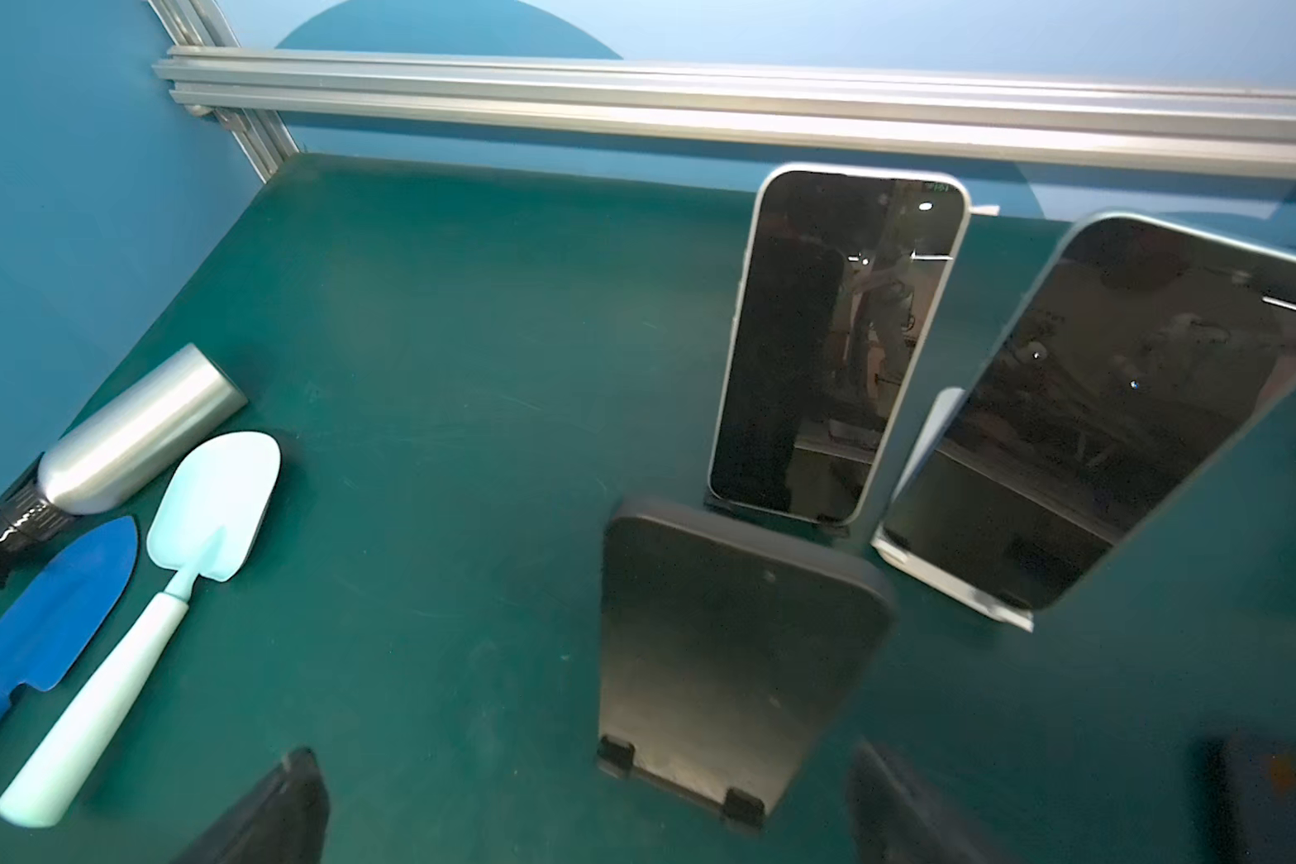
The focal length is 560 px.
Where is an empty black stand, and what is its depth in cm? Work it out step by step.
Pixel: (731, 652)
Edges: (600, 624), (841, 706)
Size in pixels = √((841 - 600)² + (706 - 624)²) = 255 px
Actual size ≈ 7.2 cm
Depth = focal length · actual size / size in pixels = 560 · 7.2 / 255 = 15.8 cm
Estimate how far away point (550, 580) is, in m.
0.296
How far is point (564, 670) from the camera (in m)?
0.273
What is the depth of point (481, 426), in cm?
35.0
